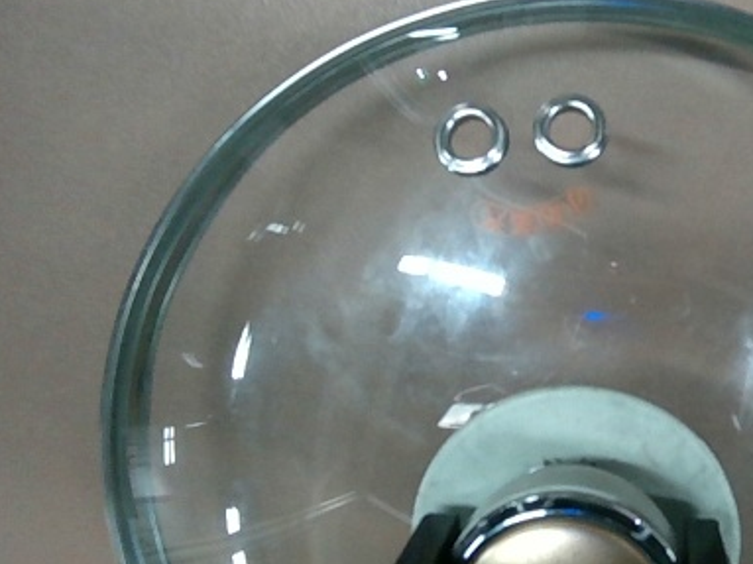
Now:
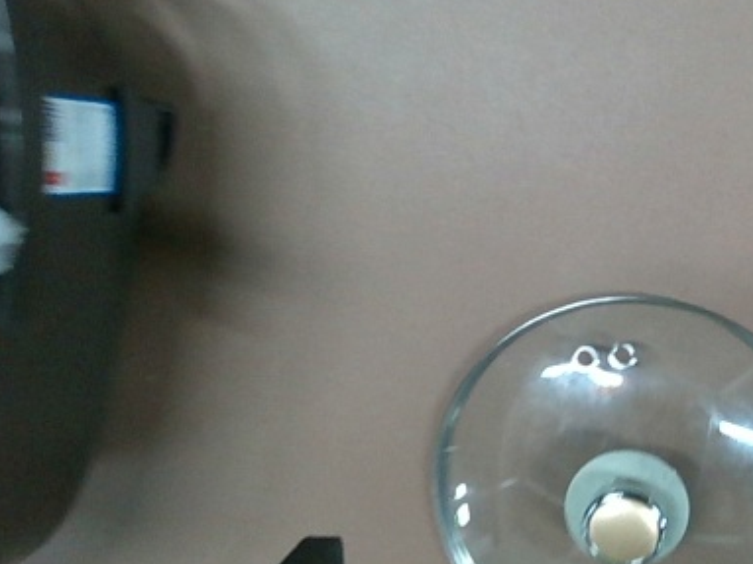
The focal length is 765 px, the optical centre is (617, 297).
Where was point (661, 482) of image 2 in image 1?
[671, 467]
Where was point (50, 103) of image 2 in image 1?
out of view
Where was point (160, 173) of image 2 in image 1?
out of view
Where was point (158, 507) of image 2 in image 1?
out of view
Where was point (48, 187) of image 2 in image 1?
out of view
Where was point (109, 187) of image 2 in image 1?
out of view
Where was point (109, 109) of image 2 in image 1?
out of view
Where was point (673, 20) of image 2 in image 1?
out of view
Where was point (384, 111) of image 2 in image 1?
out of view
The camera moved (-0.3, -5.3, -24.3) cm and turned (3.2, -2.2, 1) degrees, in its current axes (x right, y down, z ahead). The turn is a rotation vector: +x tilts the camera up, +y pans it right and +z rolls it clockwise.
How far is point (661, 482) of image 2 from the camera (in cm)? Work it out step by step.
Same point in image 1: (671, 467)
Lens distortion: small
Without the rotation = (671, 467) rotated by (-3.2, 2.2, -1) degrees = (705, 512)
Parallax in x = 705 - 661 = 44 px
Pixels from centre = 705 - 617 = 88 px
Depth = (focal length * move right - pixels from centre * move ahead) / parallax = (765 * (-0.3) - 88 * (-24.3)) / 44 = (-229.5 - (-2138.4)) / 44 = 1908.9 / 44 = 43.4 cm
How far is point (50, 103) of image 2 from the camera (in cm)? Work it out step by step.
Same point in image 1: out of view, so can't triangulate
Estimated depth ~ 32.4 cm
